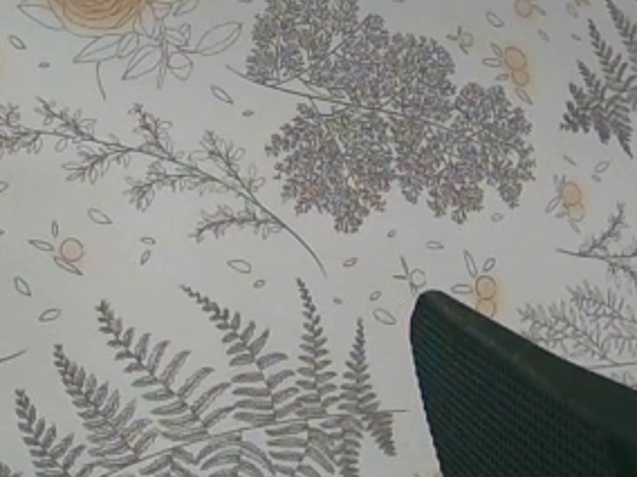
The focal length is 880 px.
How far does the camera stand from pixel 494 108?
1.193ft

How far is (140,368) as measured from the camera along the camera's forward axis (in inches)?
10.86

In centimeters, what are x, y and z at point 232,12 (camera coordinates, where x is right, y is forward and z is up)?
(-3.1, 30.7, 8.0)

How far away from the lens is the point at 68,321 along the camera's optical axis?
0.870ft

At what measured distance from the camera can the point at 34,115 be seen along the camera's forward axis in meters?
0.267

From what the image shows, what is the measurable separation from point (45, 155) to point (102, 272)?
0.134 ft

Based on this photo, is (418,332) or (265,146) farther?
(265,146)

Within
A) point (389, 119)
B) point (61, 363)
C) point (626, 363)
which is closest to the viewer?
point (61, 363)

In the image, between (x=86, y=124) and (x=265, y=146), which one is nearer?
(x=86, y=124)

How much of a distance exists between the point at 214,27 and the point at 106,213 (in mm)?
78

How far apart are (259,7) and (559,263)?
0.159 meters

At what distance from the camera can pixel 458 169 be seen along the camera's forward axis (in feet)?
1.151

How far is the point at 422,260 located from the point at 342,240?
0.035 m

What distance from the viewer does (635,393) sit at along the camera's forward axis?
0.345 feet

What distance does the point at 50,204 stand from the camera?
0.874 ft

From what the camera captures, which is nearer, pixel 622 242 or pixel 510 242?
pixel 510 242

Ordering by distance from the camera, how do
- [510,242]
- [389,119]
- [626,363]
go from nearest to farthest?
1. [389,119]
2. [510,242]
3. [626,363]

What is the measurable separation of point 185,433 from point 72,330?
0.163ft

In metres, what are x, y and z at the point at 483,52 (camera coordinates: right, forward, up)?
(0.065, 0.364, 0.075)

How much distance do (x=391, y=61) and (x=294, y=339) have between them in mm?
113

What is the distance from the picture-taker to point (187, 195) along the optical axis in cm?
29.1

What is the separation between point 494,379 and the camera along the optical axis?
0.381 feet

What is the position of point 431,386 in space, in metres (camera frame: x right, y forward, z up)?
(0.017, 0.143, -0.023)
